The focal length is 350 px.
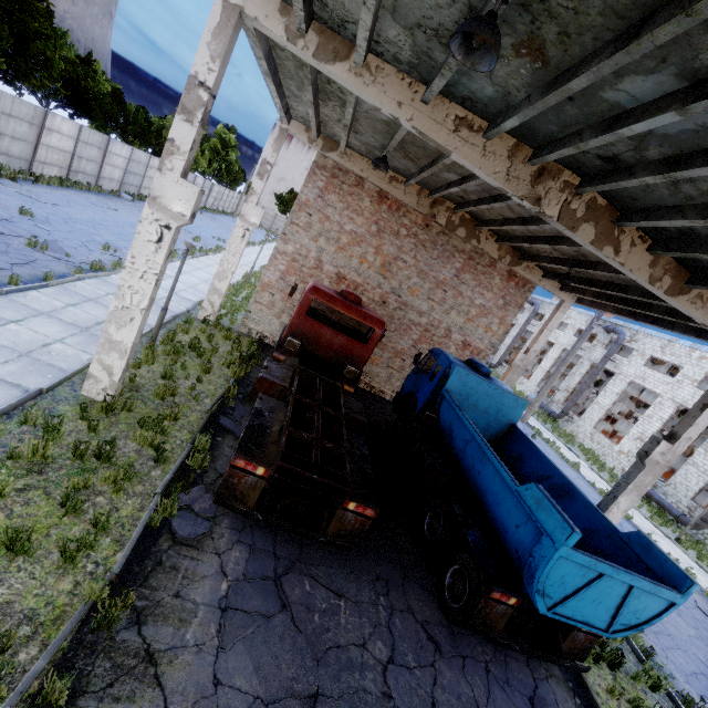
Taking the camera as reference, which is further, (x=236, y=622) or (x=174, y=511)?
(x=174, y=511)

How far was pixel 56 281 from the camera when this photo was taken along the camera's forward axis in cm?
1078

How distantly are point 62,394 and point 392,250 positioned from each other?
456 inches

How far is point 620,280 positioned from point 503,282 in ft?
16.5

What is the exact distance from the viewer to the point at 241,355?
12070 millimetres

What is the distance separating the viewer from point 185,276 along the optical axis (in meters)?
18.0

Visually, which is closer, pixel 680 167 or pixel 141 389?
pixel 680 167

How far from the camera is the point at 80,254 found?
13.8 meters

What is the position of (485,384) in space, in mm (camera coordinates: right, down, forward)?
(4030, 935, 10883)

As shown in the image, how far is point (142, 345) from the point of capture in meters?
10.2

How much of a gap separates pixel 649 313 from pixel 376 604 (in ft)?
36.2

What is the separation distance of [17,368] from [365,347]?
8.49m

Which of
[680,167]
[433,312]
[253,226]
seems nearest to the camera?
[680,167]

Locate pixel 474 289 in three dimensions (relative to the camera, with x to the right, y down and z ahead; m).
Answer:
(5.17, -2.79, 15.23)

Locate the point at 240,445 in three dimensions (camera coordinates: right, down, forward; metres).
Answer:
(-2.01, 1.62, 6.27)

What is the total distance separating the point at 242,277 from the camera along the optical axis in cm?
2283

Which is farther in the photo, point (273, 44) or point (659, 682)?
point (659, 682)

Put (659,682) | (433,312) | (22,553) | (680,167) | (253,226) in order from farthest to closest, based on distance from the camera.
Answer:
(433,312)
(253,226)
(659,682)
(680,167)
(22,553)

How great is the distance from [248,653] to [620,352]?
198ft

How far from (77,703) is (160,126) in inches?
1767

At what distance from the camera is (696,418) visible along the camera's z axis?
8797 mm

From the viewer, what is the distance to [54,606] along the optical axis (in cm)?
421

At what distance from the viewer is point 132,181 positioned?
2948cm
